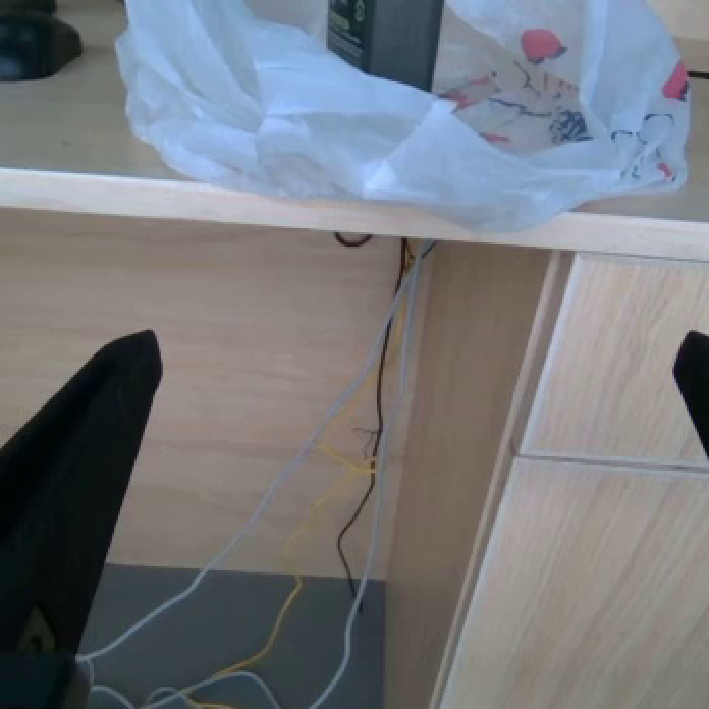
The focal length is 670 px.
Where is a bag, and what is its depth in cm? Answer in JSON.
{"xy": [534, 90], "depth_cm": 39.8}
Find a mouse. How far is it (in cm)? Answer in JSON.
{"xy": [23, 43], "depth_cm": 40.0}
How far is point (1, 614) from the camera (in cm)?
7.2
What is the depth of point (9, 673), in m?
0.065
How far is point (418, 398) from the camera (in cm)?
84.2
